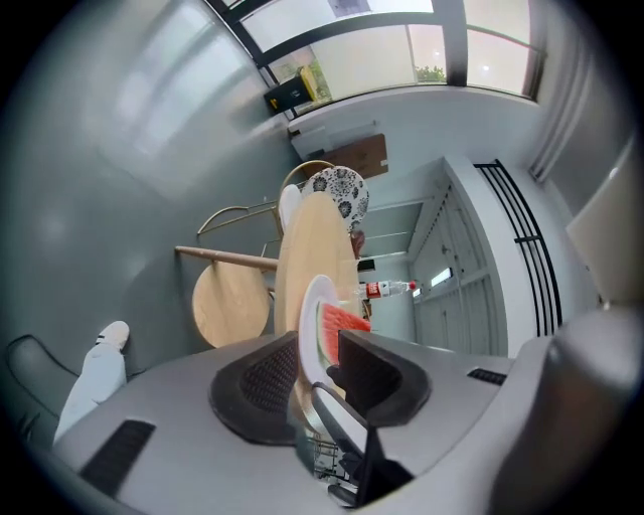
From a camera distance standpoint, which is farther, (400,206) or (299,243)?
(400,206)

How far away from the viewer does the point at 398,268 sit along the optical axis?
501.7cm

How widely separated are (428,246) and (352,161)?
3.332 meters

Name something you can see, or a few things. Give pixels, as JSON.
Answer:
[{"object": "plate", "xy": [310, 323]}]

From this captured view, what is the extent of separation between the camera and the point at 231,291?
495 mm

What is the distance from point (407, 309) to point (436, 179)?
12.753 feet

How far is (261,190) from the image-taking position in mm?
1122

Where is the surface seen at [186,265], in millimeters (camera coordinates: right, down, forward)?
(-580, 34, 542)

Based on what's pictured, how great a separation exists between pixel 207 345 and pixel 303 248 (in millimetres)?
724

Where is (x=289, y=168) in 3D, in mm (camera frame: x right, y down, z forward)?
(-357, -1063, 1650)

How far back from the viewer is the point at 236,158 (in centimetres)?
88.8

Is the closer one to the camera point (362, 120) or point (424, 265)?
point (362, 120)

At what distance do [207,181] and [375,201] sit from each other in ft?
9.862

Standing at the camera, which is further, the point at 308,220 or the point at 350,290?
the point at 350,290

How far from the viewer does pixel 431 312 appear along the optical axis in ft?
11.708

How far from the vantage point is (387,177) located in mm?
2382

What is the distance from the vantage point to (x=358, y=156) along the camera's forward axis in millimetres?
1857

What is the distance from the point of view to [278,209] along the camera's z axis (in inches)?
22.02
